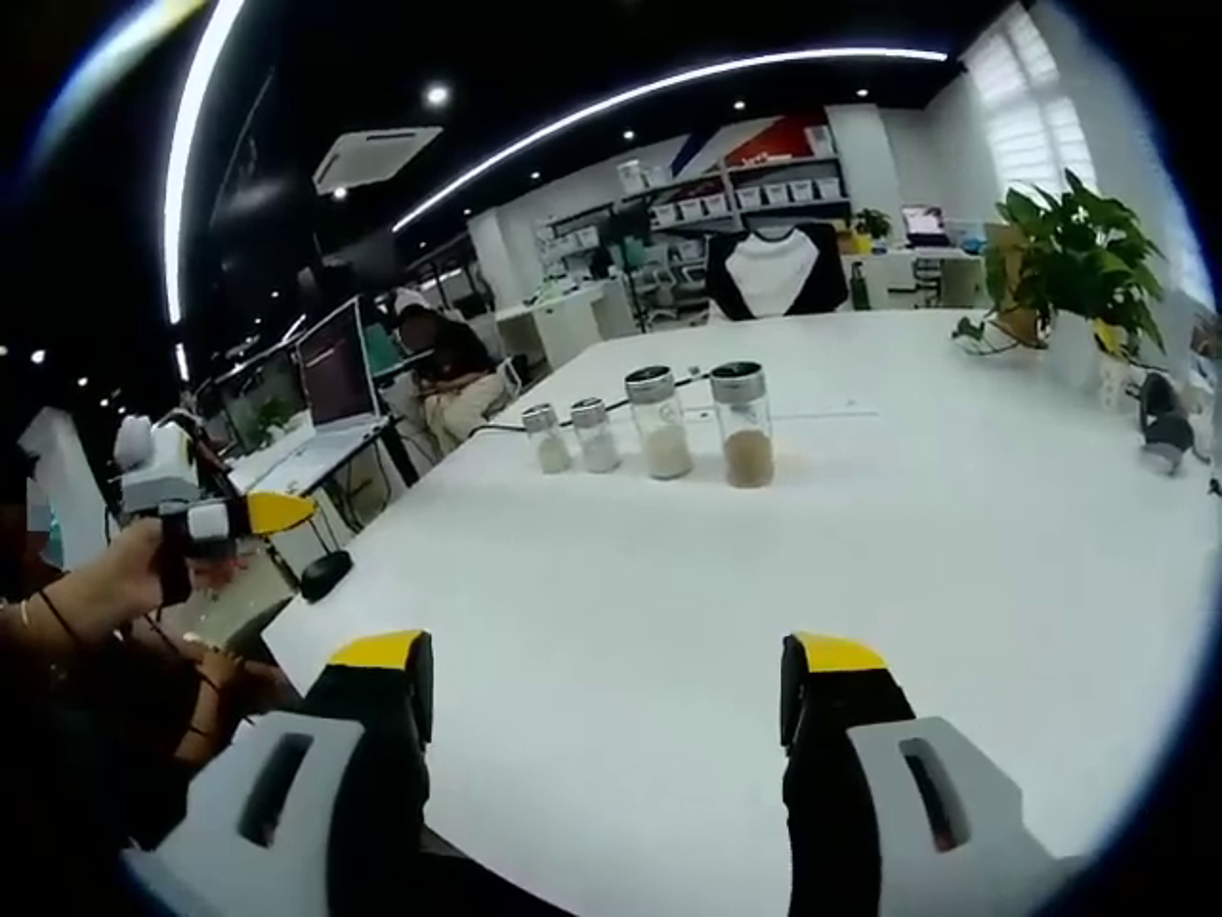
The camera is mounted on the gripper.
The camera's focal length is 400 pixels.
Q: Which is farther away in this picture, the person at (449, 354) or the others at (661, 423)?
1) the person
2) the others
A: 1
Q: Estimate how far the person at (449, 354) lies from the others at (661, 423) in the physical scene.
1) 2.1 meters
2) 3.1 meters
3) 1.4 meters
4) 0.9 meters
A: 1
